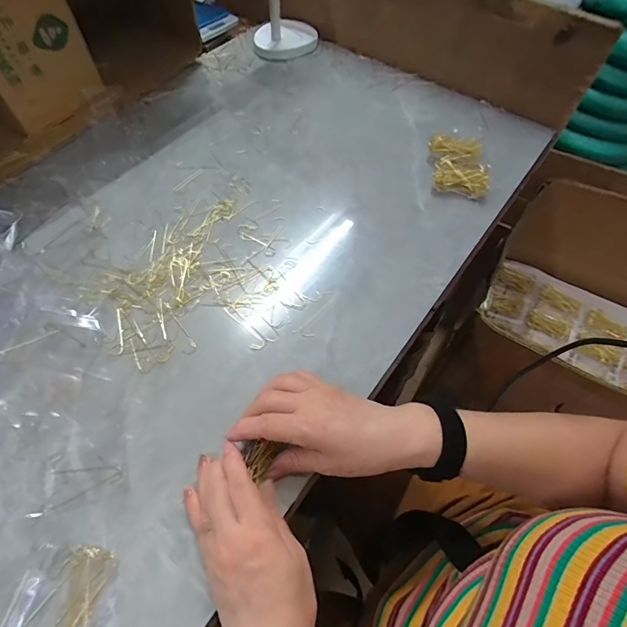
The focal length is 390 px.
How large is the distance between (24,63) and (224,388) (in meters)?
0.545

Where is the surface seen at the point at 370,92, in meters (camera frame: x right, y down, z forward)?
(0.101, -0.393, 0.689)

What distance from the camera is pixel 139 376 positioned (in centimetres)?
38.8

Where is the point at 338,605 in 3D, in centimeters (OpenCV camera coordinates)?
(3.0, 35.1, 46.7)

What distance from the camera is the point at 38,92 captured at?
56.5 centimetres

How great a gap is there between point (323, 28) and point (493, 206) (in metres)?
0.550

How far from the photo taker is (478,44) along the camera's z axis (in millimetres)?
685

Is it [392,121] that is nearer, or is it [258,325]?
[258,325]

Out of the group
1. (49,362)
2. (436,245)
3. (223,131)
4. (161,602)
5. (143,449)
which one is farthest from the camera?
(223,131)

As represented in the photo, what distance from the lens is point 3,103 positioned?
0.547 meters

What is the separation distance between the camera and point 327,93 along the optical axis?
27.04 inches

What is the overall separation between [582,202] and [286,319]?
58.1cm

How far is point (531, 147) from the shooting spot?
615 millimetres

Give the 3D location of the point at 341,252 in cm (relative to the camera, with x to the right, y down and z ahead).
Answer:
(3.4, -7.4, 47.6)

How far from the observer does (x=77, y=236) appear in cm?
47.7

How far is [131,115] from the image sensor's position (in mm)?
619

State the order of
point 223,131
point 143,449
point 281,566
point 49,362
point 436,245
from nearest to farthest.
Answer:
point 281,566, point 143,449, point 49,362, point 436,245, point 223,131

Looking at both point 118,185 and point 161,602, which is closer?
point 161,602

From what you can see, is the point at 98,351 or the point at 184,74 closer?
the point at 98,351

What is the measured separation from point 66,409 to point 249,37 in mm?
778

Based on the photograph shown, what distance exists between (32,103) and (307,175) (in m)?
0.416

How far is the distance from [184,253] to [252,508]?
307 millimetres

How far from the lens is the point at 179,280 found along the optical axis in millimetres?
450
